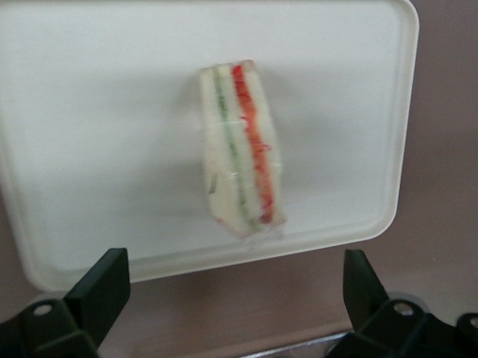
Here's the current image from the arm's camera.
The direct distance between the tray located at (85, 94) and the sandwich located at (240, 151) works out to 5.5 inches.
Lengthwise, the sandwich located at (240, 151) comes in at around 5.9 inches.
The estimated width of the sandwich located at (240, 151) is 2.6 inches.
